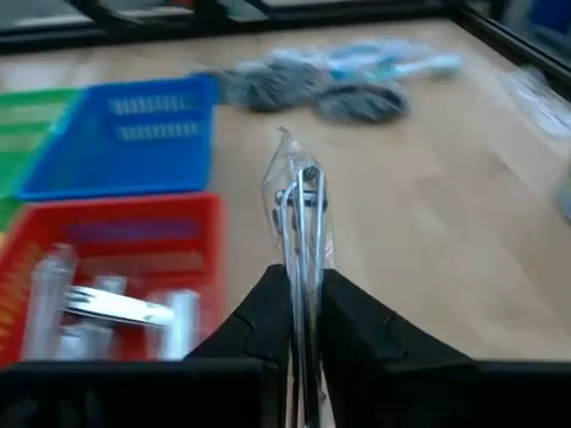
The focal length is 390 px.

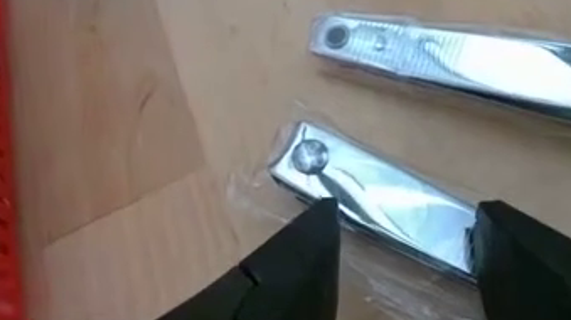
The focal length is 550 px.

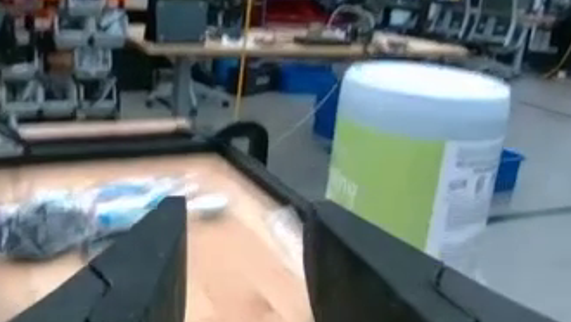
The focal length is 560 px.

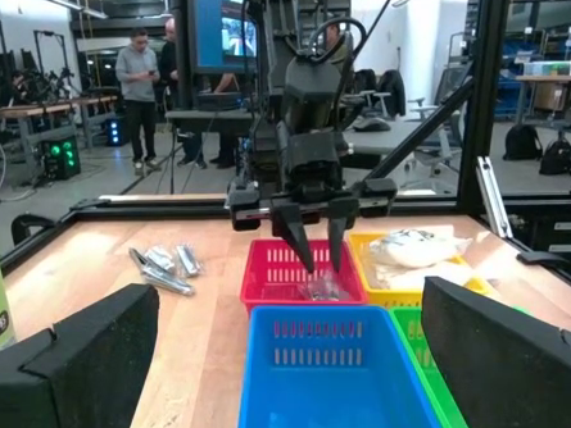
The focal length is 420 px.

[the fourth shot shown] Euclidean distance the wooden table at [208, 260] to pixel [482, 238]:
42 centimetres
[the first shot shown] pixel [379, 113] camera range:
37 centimetres
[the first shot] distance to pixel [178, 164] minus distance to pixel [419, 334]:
26 centimetres
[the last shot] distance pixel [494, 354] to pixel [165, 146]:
526 centimetres
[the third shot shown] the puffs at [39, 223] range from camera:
51 centimetres
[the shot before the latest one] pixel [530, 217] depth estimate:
285 centimetres
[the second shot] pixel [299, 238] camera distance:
9 centimetres
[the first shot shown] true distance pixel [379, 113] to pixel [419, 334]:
32 centimetres
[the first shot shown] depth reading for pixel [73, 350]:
18 centimetres
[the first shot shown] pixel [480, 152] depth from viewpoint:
33 centimetres
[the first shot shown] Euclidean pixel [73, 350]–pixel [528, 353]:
23 centimetres
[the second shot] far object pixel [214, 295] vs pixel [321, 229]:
pixel [321, 229]
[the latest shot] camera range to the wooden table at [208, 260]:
61 centimetres
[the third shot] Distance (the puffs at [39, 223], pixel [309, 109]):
323 centimetres
